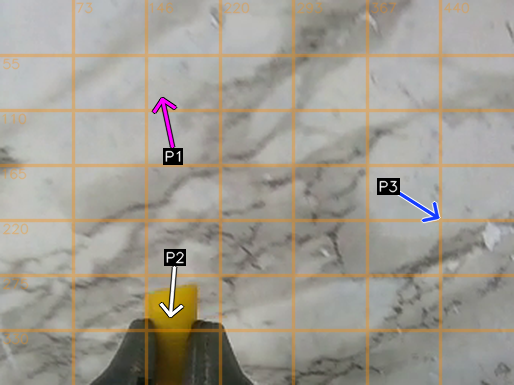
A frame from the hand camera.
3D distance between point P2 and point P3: 112 millimeters.
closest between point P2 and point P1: Point P2.
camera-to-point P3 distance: 211 millimeters.
